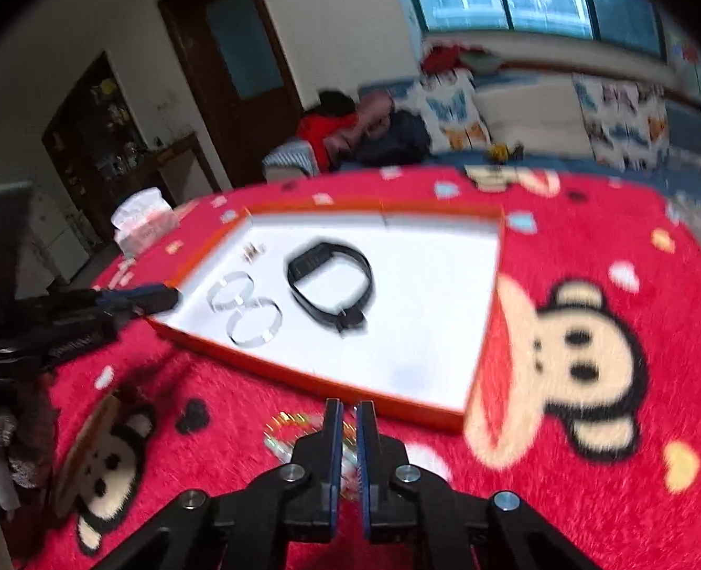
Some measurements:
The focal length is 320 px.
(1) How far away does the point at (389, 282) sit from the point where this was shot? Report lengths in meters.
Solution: around 0.257 metres
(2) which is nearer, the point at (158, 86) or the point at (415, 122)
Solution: the point at (415, 122)
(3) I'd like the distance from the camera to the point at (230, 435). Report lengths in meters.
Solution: around 0.185 metres
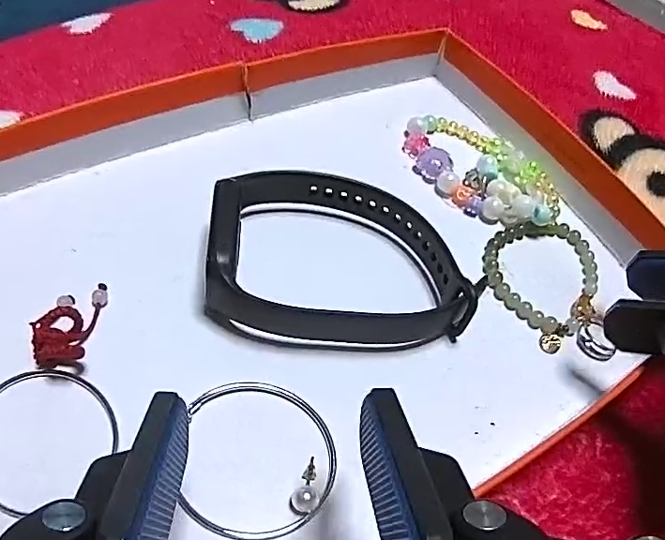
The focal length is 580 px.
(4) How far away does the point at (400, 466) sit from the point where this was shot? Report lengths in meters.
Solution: around 0.092 metres
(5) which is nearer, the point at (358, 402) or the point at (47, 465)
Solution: the point at (47, 465)
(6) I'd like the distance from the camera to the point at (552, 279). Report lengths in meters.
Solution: around 0.220 metres
